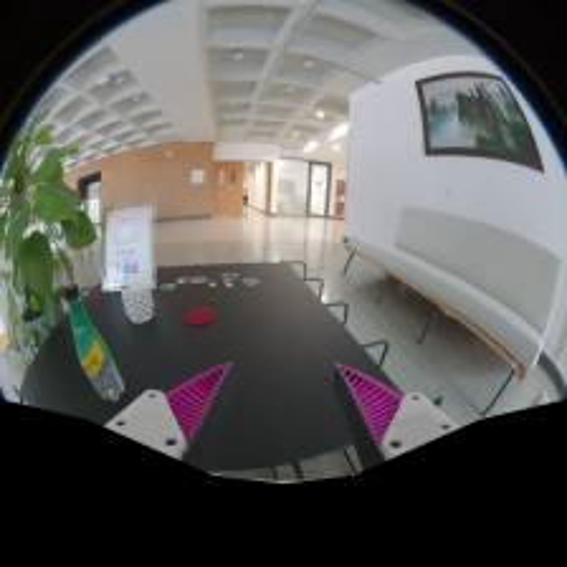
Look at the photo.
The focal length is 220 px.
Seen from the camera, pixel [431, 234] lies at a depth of 1.68 m.
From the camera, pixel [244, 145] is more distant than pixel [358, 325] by 5.00 m.
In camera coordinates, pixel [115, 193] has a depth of 5.26 m.
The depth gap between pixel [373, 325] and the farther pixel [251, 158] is 5.21 m.
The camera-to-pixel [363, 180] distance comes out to 3.05 m.
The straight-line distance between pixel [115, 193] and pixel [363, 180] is 7.35 m.
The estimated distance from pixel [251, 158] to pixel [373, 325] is 7.05 m.
